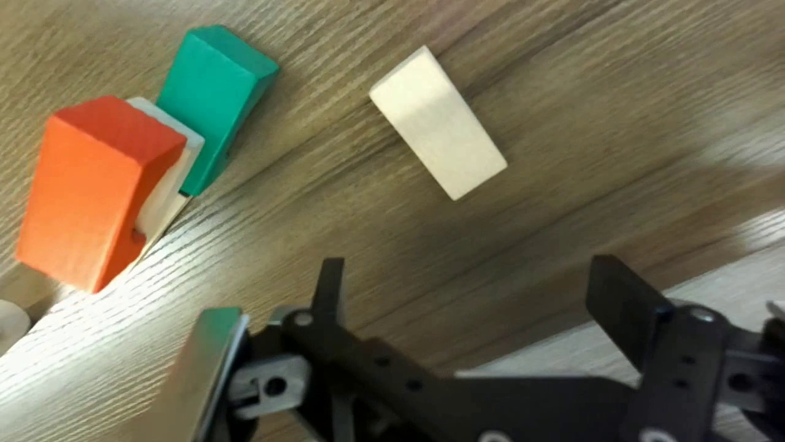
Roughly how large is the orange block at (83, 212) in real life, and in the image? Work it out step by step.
Physical size ≈ 6.5 cm
Edge pixels: (56, 279), (128, 104)
Apparent size = sqrt((128 - 56)^2 + (279 - 104)^2) = 189 px
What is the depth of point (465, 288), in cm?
24.0
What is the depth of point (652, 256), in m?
0.225
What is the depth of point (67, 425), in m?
0.312
